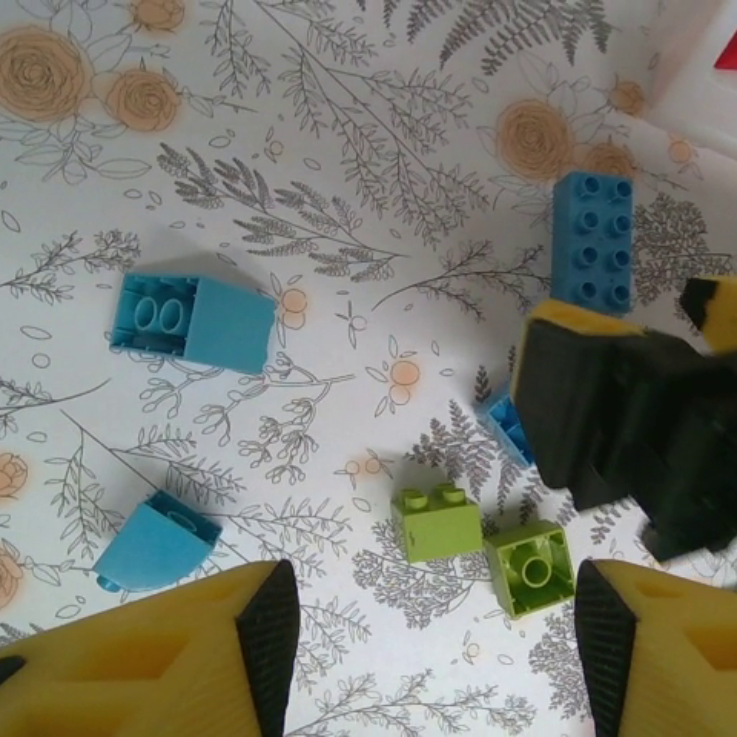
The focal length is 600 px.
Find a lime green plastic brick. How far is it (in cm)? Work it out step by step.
Location: (532, 568)
Opposite edges: (519, 529), (543, 606)
Span in pixels = sqrt((543 - 519)**2 + (606 - 529)**2) = 81 px
True span ~ 3.5 cm
Distance = focal length * true span / span in pixels = 600 * 3.5 / 81 = 25.9 cm
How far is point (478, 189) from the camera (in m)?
0.28
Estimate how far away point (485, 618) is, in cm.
27.5
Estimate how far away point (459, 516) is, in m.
0.24
